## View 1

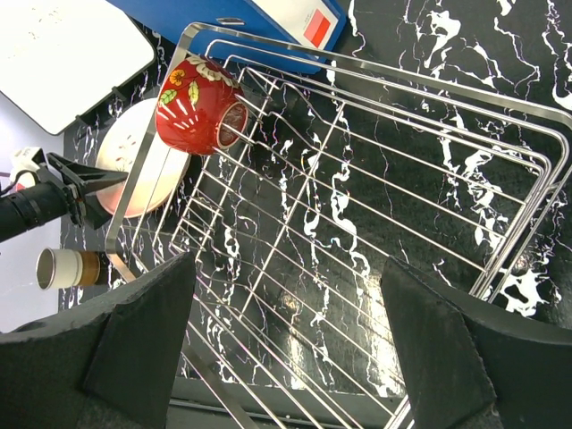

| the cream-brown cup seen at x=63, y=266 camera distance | 0.612 meters |
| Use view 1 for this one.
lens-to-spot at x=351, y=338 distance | 0.362 meters |
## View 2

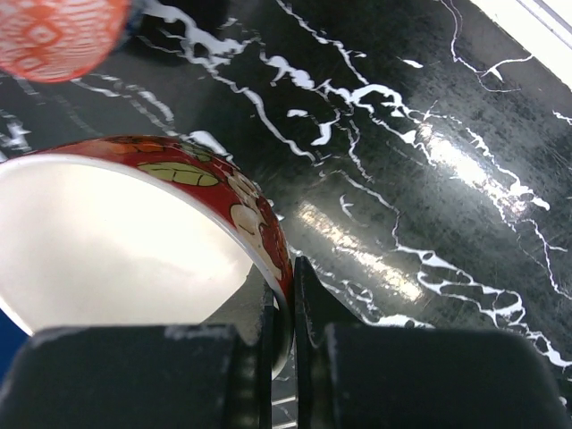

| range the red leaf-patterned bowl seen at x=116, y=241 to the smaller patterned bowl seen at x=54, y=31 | 0.121 meters |
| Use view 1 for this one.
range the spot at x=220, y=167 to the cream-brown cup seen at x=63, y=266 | 0.356 meters |
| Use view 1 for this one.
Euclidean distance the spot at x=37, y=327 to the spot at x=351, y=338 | 0.326 meters |
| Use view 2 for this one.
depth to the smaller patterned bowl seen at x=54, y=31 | 0.181 meters |
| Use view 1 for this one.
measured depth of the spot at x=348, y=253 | 0.375 meters |
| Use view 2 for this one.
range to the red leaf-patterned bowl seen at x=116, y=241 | 0.153 meters |
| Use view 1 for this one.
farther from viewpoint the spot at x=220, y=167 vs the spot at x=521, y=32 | the spot at x=220, y=167 |
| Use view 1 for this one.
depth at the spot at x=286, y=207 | 0.429 meters |
